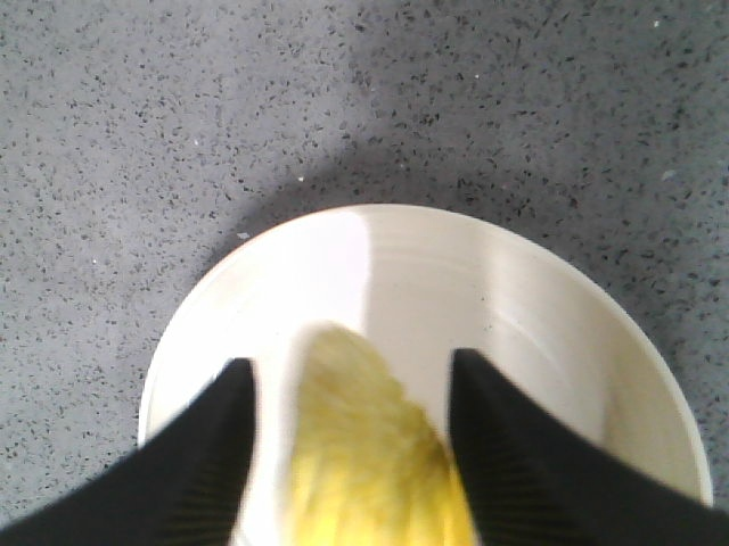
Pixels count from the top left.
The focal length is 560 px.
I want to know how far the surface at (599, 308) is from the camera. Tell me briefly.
The distance between the lens and the surface at (599, 308) is 16.0 centimetres.
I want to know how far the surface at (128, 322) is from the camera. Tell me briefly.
The distance between the lens and the surface at (128, 322) is 23.9 centimetres.
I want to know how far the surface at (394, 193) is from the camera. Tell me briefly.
The distance between the lens and the surface at (394, 193) is 20.0 centimetres.
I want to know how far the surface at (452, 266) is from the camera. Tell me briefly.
The distance between the lens and the surface at (452, 266) is 17.6 centimetres.
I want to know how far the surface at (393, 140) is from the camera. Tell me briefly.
The distance between the lens and the surface at (393, 140) is 19.9 centimetres.
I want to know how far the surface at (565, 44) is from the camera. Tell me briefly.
The distance between the lens and the surface at (565, 44) is 18.1 centimetres.
